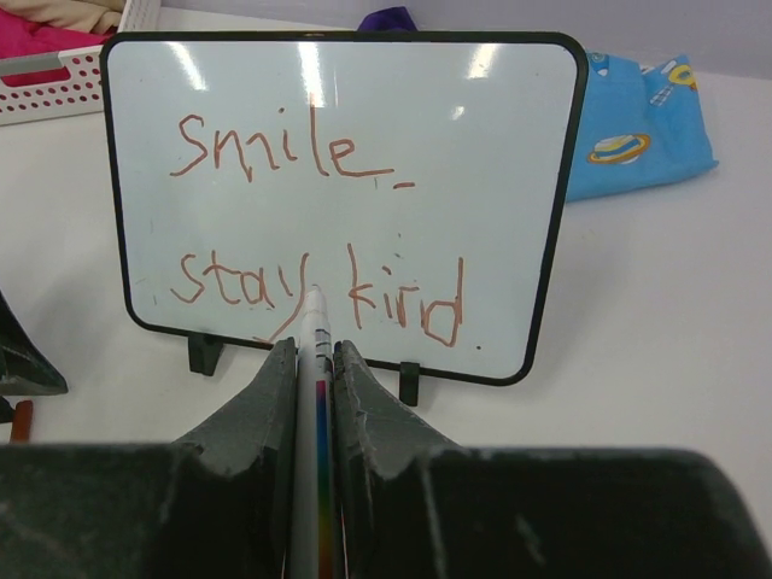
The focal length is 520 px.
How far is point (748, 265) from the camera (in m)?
0.405
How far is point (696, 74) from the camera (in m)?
0.549
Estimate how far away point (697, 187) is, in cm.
45.7
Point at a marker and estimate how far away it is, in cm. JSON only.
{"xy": [311, 555], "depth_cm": 8.7}
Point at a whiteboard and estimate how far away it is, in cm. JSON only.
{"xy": [340, 162], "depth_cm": 31.9}
